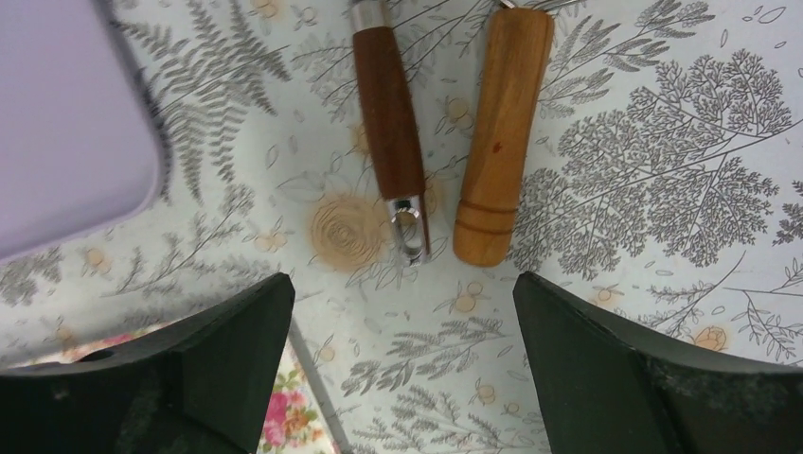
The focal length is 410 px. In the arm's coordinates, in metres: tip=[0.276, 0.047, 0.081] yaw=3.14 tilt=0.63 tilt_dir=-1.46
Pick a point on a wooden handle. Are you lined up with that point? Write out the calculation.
Wooden handle: pixel (523, 27)
Where the gripper would land if lowered vertically: (413, 238)
Gap right in the picture ≈ 0.046 m
Gap up in the picture ≈ 0.095 m
Picture right, in the arm's axes = (cos(yaw), sin(yaw)) = (cos(3.14), sin(3.14)) = (-1.000, 0.002)
Picture up, in the arm's axes = (-sin(yaw), cos(yaw)) = (-0.002, -1.000)
Move = gap right × picture right + gap up × picture up = 0.046 × (-1.000, 0.002) + 0.095 × (-0.002, -1.000) = (-0.046, -0.095) m
Goal = tip + move = (0.276, 0.047) + (-0.046, -0.095) = (0.230, -0.048) m
Length of the move = √((-0.046)² + (-0.095)²) = 0.106 m
Lined up (within 0.02 m)? 0.106 ≥ 0.02, so no
